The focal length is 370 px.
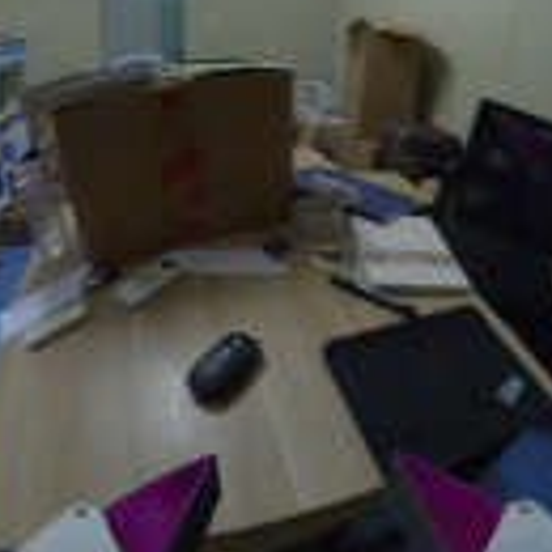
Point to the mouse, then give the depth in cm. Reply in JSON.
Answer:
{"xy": [222, 367], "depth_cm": 40.2}

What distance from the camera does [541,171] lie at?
114.5 cm

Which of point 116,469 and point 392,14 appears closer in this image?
point 116,469

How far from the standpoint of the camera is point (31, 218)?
2.001ft

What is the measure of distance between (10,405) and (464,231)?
147.4 centimetres

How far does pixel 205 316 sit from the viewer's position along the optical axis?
516 millimetres

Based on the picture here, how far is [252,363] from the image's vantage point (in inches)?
16.77

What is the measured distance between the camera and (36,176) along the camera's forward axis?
568mm

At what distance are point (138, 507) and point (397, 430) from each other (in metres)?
0.313

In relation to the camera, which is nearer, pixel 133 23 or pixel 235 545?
pixel 235 545

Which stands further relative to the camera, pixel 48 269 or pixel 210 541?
pixel 48 269

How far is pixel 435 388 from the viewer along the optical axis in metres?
0.387

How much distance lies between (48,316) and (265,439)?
1.353 feet

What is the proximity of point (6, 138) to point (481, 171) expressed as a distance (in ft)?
12.492

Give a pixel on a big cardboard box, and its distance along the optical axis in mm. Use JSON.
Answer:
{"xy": [171, 154], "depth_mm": 572}

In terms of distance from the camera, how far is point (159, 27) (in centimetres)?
272.8

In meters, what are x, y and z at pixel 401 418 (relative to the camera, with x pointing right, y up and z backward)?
(0.133, -0.150, -0.359)

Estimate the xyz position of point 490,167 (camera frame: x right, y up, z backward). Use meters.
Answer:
(0.840, 0.458, -1.261)

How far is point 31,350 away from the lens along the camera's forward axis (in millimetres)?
467

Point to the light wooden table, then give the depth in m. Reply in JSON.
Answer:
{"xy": [121, 439], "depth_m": 0.352}
